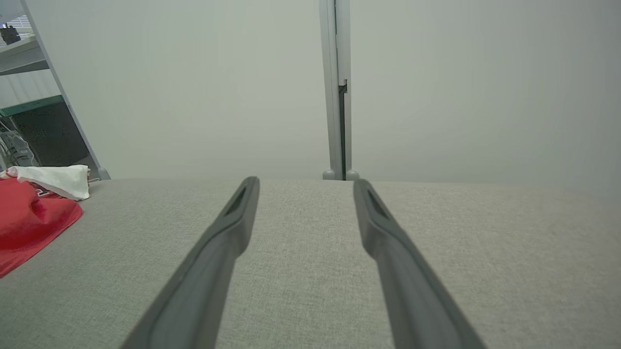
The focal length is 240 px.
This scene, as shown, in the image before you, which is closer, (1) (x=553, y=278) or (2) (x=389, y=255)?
(2) (x=389, y=255)

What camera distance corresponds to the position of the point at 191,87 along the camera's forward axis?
27.84 inches

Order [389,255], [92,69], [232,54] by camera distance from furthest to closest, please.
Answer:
[92,69] → [232,54] → [389,255]

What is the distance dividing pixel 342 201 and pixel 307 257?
0.121m

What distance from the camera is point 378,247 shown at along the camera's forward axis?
77mm

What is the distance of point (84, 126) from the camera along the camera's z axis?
887 mm

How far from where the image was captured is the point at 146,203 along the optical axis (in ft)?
1.335

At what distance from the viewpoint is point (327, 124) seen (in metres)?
0.661

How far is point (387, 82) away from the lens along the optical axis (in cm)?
57.8

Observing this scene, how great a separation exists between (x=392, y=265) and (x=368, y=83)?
1.939 feet

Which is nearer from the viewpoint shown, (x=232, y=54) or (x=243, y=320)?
(x=243, y=320)

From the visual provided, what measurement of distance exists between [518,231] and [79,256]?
1.765 feet

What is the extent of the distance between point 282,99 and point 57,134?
201.1cm

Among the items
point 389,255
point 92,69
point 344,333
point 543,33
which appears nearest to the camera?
point 389,255

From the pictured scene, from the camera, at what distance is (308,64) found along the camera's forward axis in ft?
1.971

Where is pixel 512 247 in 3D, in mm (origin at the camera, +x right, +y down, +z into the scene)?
(214, 80, 243)

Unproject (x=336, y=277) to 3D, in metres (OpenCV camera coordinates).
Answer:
(0.026, 0.102, 0.229)

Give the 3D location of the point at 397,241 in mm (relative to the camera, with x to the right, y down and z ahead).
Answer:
(27, 21, 72)

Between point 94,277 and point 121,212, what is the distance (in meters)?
0.153

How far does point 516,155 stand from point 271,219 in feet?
2.067

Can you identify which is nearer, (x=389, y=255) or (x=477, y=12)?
(x=389, y=255)

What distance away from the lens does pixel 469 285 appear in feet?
0.685

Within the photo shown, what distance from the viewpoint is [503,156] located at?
58.6 centimetres
